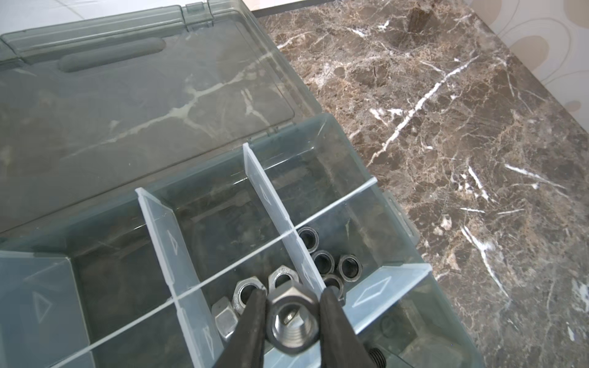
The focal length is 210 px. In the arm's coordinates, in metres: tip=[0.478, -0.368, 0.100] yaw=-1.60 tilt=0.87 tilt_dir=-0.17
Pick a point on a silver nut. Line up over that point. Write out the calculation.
Silver nut: at (225, 317)
Where the gripper would land: (292, 299)
Error right in the picture ≈ -0.036 m
Error up in the picture ≈ -0.014 m
Picture right, in the arm's axes = (cos(yaw), sin(yaw)) = (cos(-1.60), sin(-1.60)) = (-0.029, -1.000)
Picture up, in the arm's axes = (-sin(yaw), cos(yaw)) = (1.000, -0.029)
Move = error right * picture right + error up * picture up = -0.036 * (-0.029, -1.000) + (-0.014) * (1.000, -0.029) = (-0.013, 0.036) m
Goal = tip + move = (0.478, -0.368) + (-0.013, 0.036) = (0.465, -0.332) m
Length of the move = sqrt((-0.013)^2 + 0.036^2) = 0.038 m
Lined up before moving (within 0.02 m)? 0.038 >= 0.02, so no
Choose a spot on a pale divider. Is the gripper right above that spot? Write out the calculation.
Pale divider: at (389, 282)
Where the gripper would land: (292, 299)
Error right in the picture ≈ 0.076 m
Error up in the picture ≈ 0.004 m
Picture right, in the arm's axes = (cos(yaw), sin(yaw)) = (cos(-1.60), sin(-1.60)) = (-0.029, -1.000)
Picture up, in the arm's axes = (-sin(yaw), cos(yaw)) = (1.000, -0.029)
Move = error right * picture right + error up * picture up = 0.076 * (-0.029, -1.000) + 0.004 * (1.000, -0.029) = (0.002, -0.076) m
Goal = tip + move = (0.478, -0.368) + (0.002, -0.076) = (0.480, -0.444) m
Length of the move = sqrt(0.002^2 + (-0.076)^2) = 0.076 m
Lined up (within 0.02 m)? 0.076 >= 0.02, so no
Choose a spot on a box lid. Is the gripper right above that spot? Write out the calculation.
Box lid: at (132, 92)
Where the gripper would land: (292, 299)
Error right in the picture ≈ -0.147 m
Error up in the picture ≈ 0.166 m
Picture right, in the arm's axes = (cos(yaw), sin(yaw)) = (cos(-1.60), sin(-1.60)) = (-0.029, -1.000)
Picture up, in the arm's axes = (-sin(yaw), cos(yaw)) = (1.000, -0.029)
Move = error right * picture right + error up * picture up = -0.147 * (-0.029, -1.000) + 0.166 * (1.000, -0.029) = (0.170, 0.142) m
Goal = tip + move = (0.478, -0.368) + (0.170, 0.142) = (0.648, -0.226) m
Length of the move = sqrt(0.170^2 + 0.142^2) = 0.222 m
Lined up (within 0.02 m)? 0.222 >= 0.02, so no
